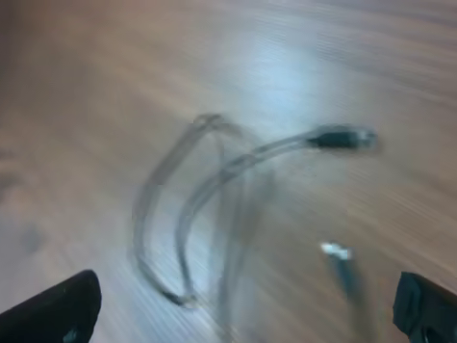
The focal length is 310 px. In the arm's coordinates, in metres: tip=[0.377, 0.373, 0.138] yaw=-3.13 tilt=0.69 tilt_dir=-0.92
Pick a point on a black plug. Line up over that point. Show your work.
Black plug: pixel (342, 140)
Spot straight below the gripper: (341, 241)
Gap right in the image: about 0.003 m
Gap up in the image: about 0.074 m
Image right, in the arm's axes = (cos(yaw), sin(yaw)) = (cos(-3.13), sin(-3.13)) = (-1.000, -0.012)
Image up, in the arm's axes = (-sin(yaw), cos(yaw)) = (0.012, -1.000)
Move = gap right * image right + gap up * image up = 0.003 * (-1.000, -0.012) + 0.074 * (0.012, -1.000) = (-0.002, -0.074) m
New position = tip + move = (0.377, 0.373) + (-0.002, -0.074) = (0.375, 0.299) m
Length of the move = sqrt((-0.002)^2 + (-0.074)^2) = 0.074 m
Lined up before moving (within 0.02 m)? 0.074 >= 0.02, so no
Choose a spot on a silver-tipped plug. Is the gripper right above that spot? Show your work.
Silver-tipped plug: pixel (338, 252)
Spot straight below the gripper: (341, 241)
Gap right in the image: about -0.002 m
Gap up in the image: about -0.008 m
Image right, in the arm's axes = (cos(yaw), sin(yaw)) = (cos(-3.13), sin(-3.13)) = (-1.000, -0.012)
Image up, in the arm's axes = (-sin(yaw), cos(yaw)) = (0.012, -1.000)
Move = gap right * image right + gap up * image up = -0.002 * (-1.000, -0.012) + (-0.008) * (0.012, -1.000) = (0.002, 0.008) m
New position = tip + move = (0.377, 0.373) + (0.002, 0.008) = (0.379, 0.381) m
Length of the move = sqrt(0.002^2 + 0.008^2) = 0.008 m
Lined up (within 0.02 m)? 0.008 < 0.02, so yes
